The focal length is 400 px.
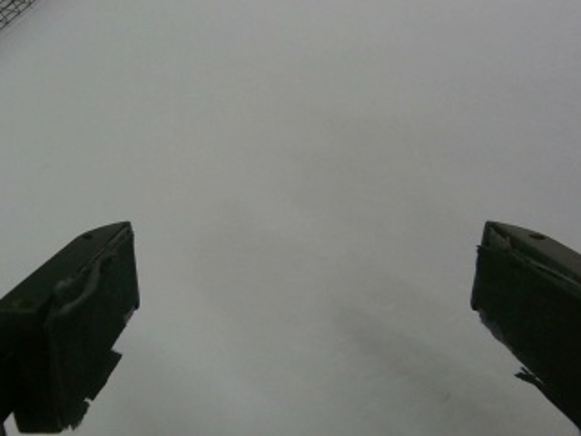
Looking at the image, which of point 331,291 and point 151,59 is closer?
point 331,291

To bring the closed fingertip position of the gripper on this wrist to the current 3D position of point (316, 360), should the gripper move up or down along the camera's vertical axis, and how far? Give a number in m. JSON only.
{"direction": "down", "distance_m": 0.047}

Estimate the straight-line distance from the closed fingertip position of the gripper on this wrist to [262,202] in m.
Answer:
0.08

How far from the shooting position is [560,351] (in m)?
0.07

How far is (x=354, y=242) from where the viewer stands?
169 millimetres

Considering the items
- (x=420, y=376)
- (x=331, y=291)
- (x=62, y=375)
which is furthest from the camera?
(x=331, y=291)

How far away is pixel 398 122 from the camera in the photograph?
197mm

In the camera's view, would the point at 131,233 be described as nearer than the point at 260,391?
Yes

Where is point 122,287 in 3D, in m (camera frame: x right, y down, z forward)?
(-0.036, 0.015, 0.083)

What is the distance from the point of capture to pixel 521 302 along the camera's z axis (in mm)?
80

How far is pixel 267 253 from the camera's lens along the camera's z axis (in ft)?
0.57

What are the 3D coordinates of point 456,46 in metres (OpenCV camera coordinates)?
(0.089, -0.093, 0.217)

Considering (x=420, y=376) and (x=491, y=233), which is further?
(x=420, y=376)

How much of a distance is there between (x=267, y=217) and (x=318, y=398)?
0.263ft

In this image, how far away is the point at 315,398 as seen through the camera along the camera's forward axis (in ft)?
0.46

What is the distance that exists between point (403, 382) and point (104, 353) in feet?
0.34

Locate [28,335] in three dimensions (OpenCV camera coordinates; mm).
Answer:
(-40, 18, 58)

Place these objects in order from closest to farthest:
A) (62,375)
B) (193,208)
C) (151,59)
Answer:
(62,375), (193,208), (151,59)

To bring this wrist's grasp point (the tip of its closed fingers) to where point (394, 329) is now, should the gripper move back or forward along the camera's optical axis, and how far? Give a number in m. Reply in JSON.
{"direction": "forward", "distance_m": 0.035}

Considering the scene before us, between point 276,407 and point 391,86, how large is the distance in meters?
0.17

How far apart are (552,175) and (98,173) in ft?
0.73

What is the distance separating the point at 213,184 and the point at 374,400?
122 mm

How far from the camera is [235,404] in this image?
0.14 meters

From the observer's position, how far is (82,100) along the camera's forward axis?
254mm

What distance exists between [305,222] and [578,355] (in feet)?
0.39

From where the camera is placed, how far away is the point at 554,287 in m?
0.07

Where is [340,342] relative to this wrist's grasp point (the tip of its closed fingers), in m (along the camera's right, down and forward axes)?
(0.016, 0.040, 0.036)
